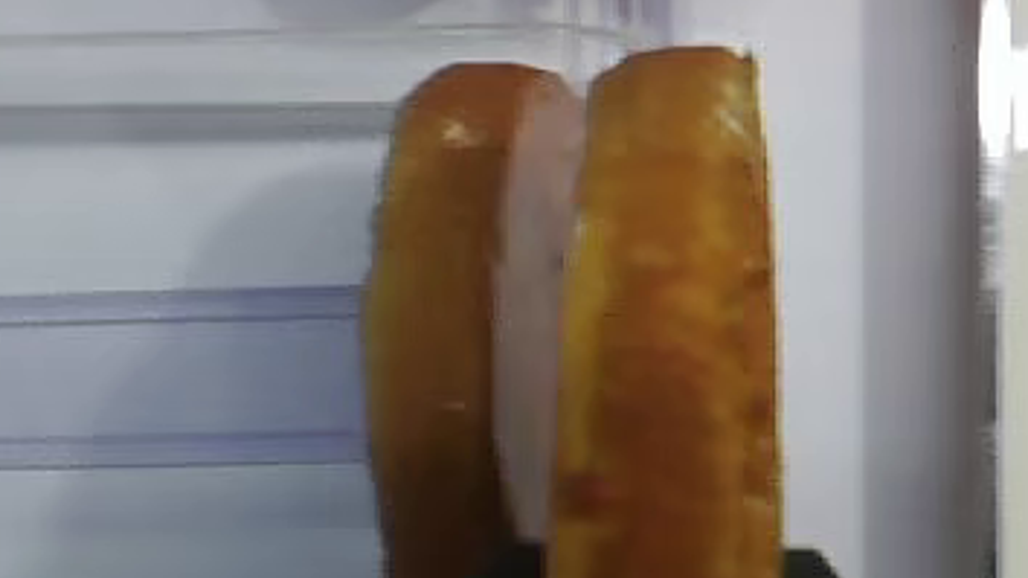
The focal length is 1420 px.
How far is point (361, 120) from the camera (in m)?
0.28
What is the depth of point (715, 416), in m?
0.10
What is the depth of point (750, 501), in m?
0.10
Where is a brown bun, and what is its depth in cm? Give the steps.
Pixel: (666, 469)
Opposite edges: (551, 560), (780, 562)
Apparent span = √((780 - 551)² + (562 - 560)²) = 229 px
Physical span ≈ 1.6 cm
Distance = focal length · physical span / apparent span = 1420 · 1.6 / 229 = 9.9 cm
